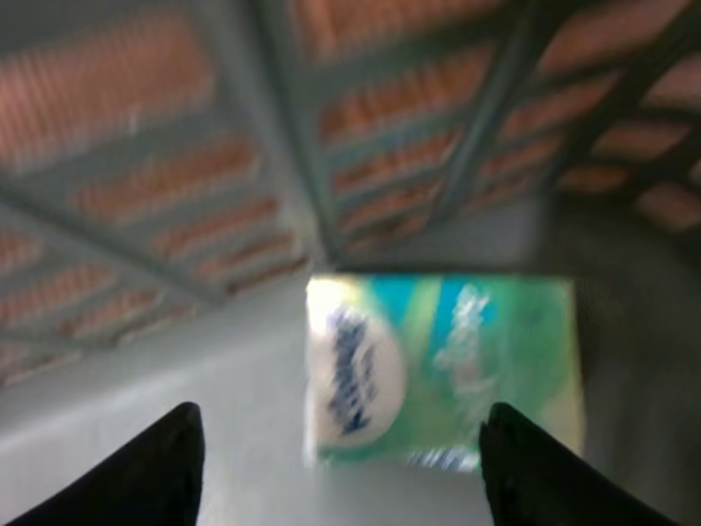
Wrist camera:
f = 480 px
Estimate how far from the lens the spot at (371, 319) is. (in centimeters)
13.2
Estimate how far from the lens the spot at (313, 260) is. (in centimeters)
13.3
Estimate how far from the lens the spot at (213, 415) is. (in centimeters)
14.8
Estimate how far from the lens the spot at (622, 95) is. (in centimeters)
9.7
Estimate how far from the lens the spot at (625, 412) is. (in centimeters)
14.9
